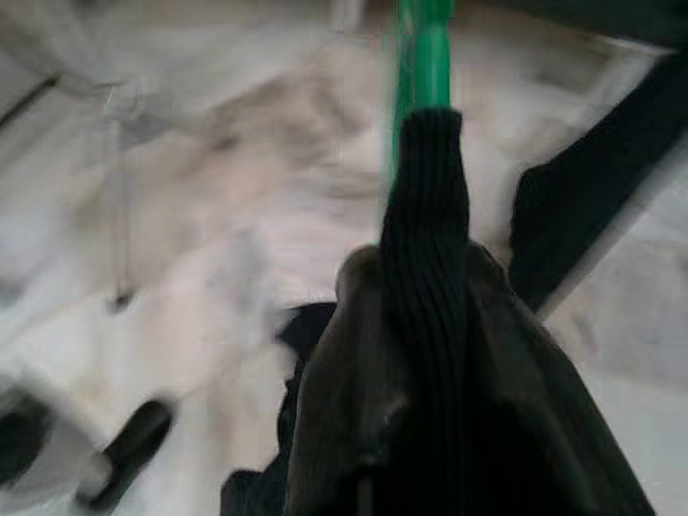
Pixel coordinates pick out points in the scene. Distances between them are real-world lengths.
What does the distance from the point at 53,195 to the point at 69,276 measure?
7.58 inches

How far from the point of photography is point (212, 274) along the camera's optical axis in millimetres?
830

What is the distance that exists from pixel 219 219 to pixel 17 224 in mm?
409

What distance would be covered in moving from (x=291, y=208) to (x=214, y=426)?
0.435m

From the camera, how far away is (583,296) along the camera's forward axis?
0.853 m

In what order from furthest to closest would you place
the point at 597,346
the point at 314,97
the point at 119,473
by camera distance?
1. the point at 314,97
2. the point at 597,346
3. the point at 119,473

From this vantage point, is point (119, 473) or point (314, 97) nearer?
point (119, 473)

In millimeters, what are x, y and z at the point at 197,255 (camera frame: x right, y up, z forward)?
(-296, -9, 847)

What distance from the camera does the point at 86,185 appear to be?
905 millimetres

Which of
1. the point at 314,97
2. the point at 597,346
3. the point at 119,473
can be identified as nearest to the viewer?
the point at 119,473

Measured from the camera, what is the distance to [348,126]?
100.8cm

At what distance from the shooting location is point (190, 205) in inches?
35.15

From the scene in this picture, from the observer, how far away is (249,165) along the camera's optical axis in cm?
94.5

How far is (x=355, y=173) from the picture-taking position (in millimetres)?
945

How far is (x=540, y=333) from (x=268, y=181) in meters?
0.903

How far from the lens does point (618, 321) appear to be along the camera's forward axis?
2.740 feet

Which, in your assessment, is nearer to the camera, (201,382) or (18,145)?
(201,382)

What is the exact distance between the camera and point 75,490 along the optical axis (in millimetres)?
636

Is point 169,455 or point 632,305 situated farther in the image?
point 632,305

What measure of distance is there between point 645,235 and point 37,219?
1.260m

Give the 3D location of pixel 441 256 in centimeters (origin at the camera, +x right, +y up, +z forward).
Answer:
(1.4, -0.1, 6.3)

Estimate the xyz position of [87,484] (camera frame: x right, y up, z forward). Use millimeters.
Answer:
(-392, -350, 642)

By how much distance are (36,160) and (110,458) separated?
65.3 cm
